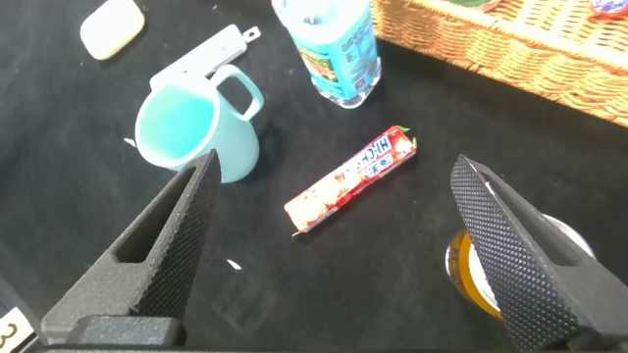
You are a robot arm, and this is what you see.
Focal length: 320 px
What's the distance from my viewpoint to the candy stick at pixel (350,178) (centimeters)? 28.4
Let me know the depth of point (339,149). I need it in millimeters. 312
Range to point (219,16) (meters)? 0.399
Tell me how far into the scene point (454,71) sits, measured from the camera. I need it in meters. 0.298
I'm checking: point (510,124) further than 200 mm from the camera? Yes.
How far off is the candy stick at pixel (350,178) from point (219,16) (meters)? 0.280
